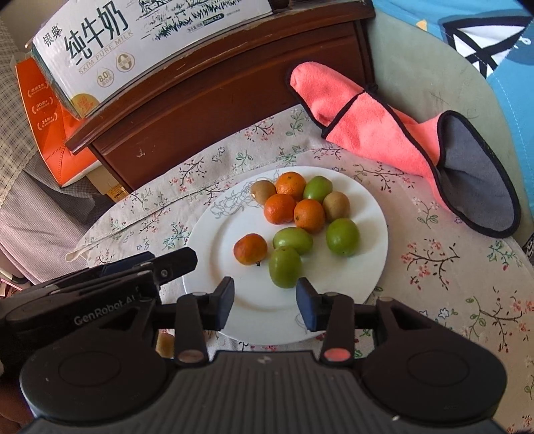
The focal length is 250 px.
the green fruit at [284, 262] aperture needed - 0.027 m
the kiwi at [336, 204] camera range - 0.220 m
